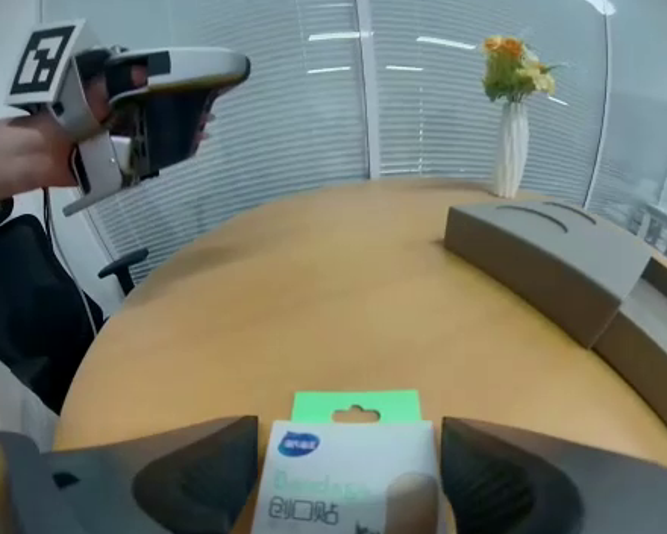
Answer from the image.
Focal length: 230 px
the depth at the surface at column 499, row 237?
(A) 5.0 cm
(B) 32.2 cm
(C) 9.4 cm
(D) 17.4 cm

D

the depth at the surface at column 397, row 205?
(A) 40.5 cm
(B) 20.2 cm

A

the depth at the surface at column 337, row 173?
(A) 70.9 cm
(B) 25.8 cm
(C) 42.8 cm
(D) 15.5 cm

A

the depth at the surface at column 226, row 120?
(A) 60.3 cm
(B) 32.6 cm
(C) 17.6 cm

A

